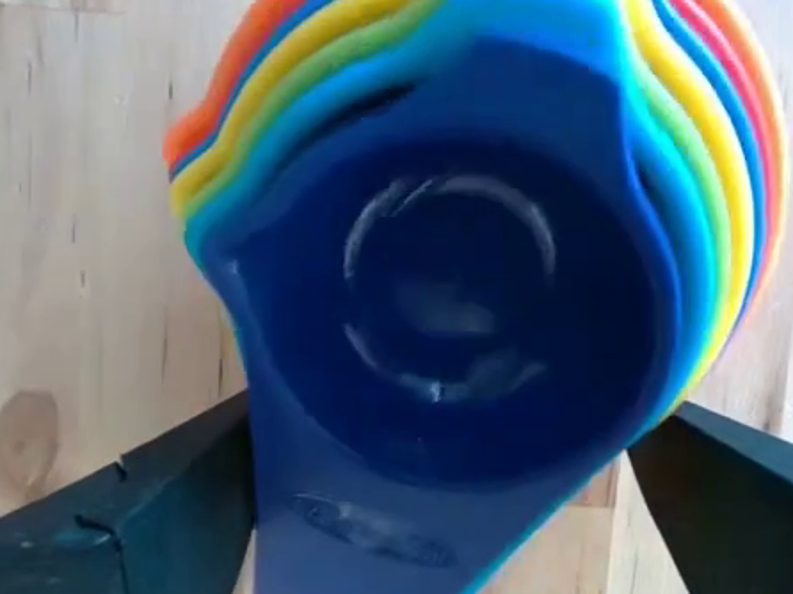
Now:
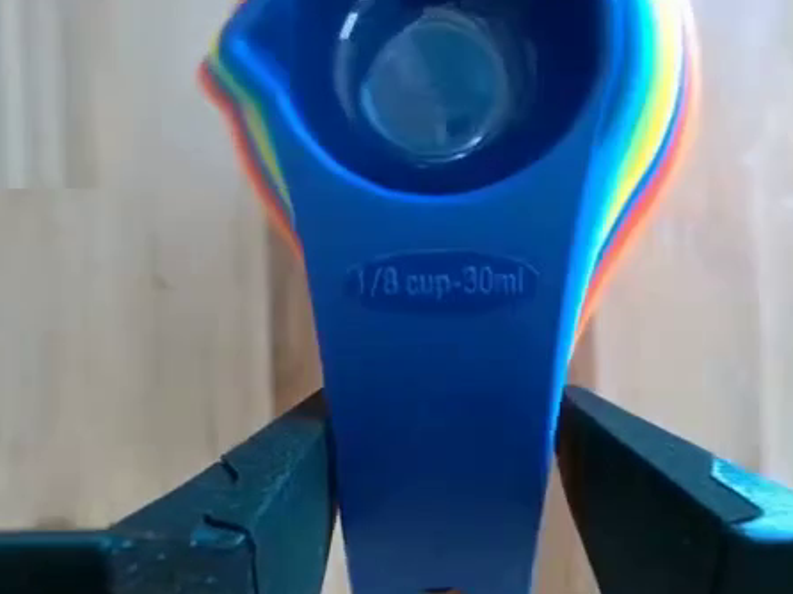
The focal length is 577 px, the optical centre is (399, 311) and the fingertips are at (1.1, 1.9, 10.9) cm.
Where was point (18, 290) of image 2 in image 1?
[0, 126]
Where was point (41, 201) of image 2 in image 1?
[33, 20]
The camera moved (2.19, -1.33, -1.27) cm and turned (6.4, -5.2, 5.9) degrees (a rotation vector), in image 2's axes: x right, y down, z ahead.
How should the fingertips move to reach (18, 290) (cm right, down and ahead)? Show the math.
Same point in image 1: (0, 126)
Lens distortion: small
Corrected for the turn = (0, 126) rotated by (-6.4, 5.2, -5.9) degrees = (69, 239)
Disparity in x = 69 - 18 = 51 px
Pixels from centre = 69 - 399 = -330 px
Depth = (focal length * move right - pixels from centre * move ahead) / disparity = (577 * 2.19 - (-330) * (-1.27)) / 51 = (1263.63 - 419.1) / 51 = 844.53 / 51 = 16.6 cm
Right of the camera = (x - centre x) * depth / focal length = (18 - 399) * 16.6 / 577 = -11.0 cm
Down from the camera = (y - centre y) * depth / focal length = (290 - 311) * 16.6 / 577 = -0.6 cm
From the fingertips = (right, down, depth) - fingertips = (-11.0, -0.6, 16.6) - (1.1, 1.9, 10.9) = (-12.1, -2.5, 5.7) cm
Between the fingers? no
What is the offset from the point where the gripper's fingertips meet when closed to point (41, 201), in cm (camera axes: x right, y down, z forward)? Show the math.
Same point in image 1: (33, 20)
Lens distortion: small
Corrected for the turn = (33, 20) rotated by (-6.4, 5.2, -5.9) degrees = (94, 141)
Disparity in y = 141 - 201 = -60 px
Pixels from centre = 141 - 311 = -170 px
Depth = (focal length * move down - pixels from centre * move ahead) / disparity = (577 * (-1.33) - (-170) * (-1.27)) / (-60) = (-767.41 - 215.9) / (-60) = -983.31 / (-60) = 16.4 cm
Right of the camera = (x - centre x) * depth / focal length = (41 - 399) * 16.4 / 577 = -10.2 cm
Down from the camera = (y - centre y) * depth / focal length = (201 - 311) * 16.4 / 577 = -3.1 cm
From the fingertips = (right, down, depth) - fingertips = (-10.2, -3.1, 16.4) - (1.1, 1.9, 10.9) = (-11.3, -5.0, 5.5) cm
Between the fingers? no
